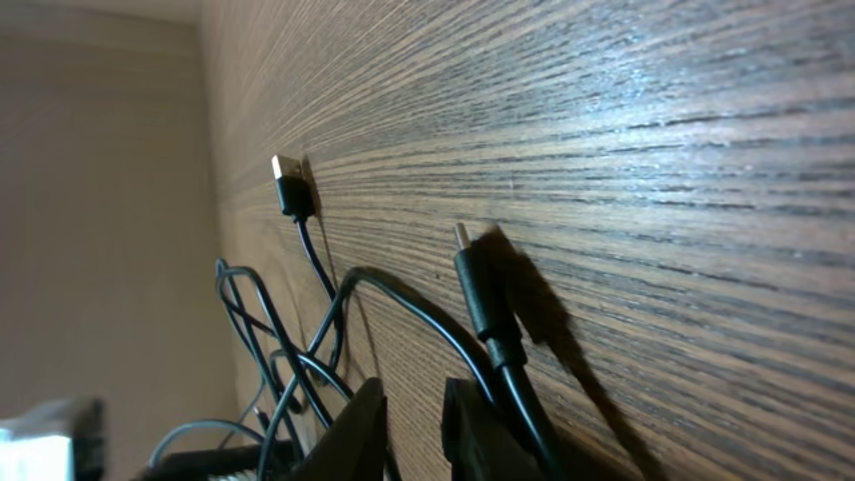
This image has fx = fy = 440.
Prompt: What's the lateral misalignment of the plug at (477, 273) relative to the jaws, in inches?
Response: Roughly 0.4 in right for the plug at (477, 273).

